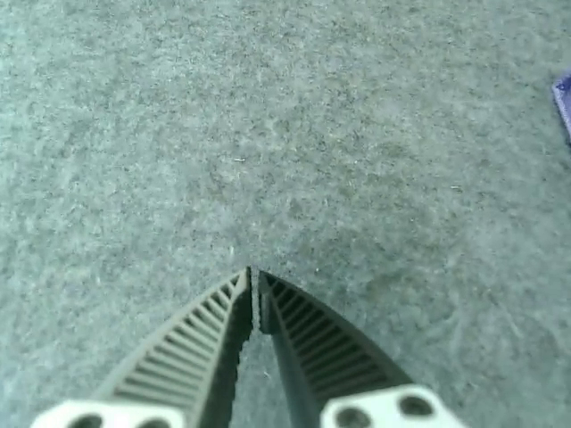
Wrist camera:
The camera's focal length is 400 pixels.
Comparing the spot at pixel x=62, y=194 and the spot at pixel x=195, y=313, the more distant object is the spot at pixel x=62, y=194.
